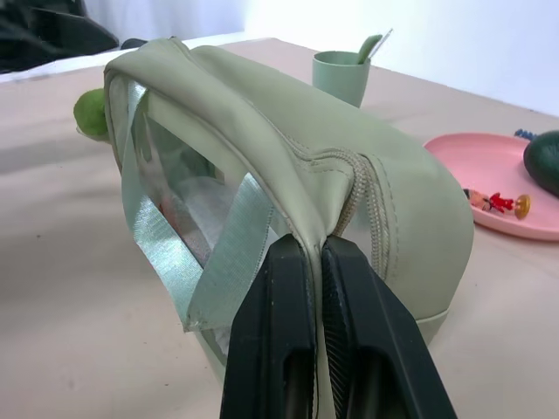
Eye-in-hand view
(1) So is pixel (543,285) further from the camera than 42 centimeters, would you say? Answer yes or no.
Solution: No
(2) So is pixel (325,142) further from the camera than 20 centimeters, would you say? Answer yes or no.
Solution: No
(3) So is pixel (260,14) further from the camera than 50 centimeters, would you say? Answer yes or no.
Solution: Yes
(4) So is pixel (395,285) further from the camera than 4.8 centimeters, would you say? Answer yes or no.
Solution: Yes
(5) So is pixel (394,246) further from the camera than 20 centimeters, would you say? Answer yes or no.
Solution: No
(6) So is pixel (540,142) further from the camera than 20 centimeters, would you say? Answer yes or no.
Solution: Yes
